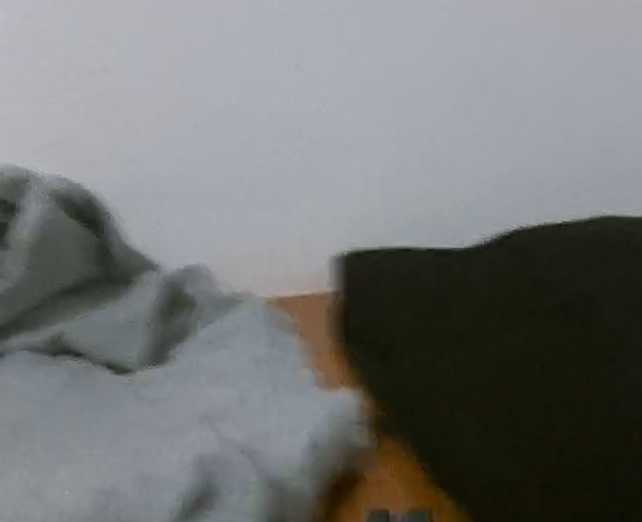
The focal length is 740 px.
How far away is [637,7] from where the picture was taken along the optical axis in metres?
0.487

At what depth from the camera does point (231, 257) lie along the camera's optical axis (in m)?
0.502

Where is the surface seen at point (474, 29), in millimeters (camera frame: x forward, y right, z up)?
(486, 102, 162)

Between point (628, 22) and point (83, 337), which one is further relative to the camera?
point (628, 22)

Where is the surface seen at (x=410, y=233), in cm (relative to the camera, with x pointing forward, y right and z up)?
(51.3, 6.2, 1.9)

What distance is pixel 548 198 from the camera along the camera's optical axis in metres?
0.515

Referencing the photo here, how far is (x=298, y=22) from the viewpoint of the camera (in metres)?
0.475

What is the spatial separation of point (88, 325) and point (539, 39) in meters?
0.351

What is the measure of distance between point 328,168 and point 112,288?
0.171 meters

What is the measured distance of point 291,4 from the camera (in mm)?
473

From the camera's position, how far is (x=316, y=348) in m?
0.386

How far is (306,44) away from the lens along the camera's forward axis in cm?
47.9

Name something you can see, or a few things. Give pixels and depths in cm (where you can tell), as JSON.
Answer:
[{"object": "bare table", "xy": [379, 490], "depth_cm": 23.2}, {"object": "hoodie", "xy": [13, 450]}]

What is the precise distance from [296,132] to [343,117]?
0.110ft

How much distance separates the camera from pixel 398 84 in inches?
19.34

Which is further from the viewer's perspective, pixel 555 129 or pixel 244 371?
pixel 555 129

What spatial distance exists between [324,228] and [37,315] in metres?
0.208
